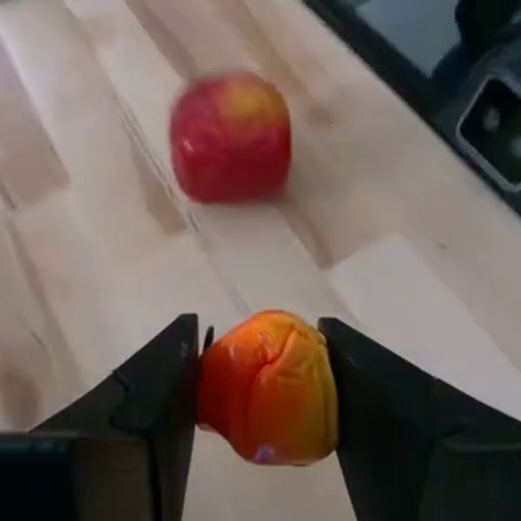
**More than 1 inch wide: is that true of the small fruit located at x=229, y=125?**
Yes

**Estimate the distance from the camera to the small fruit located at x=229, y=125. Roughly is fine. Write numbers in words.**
Eight inches

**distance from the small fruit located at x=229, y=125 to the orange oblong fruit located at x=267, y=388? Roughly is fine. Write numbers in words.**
Six inches

